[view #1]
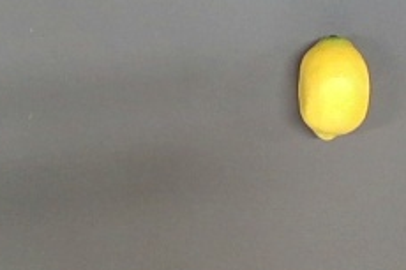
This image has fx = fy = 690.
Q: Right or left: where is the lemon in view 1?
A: right
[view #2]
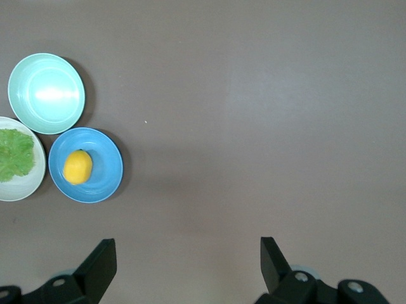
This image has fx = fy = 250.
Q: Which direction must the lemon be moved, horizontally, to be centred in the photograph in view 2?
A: right
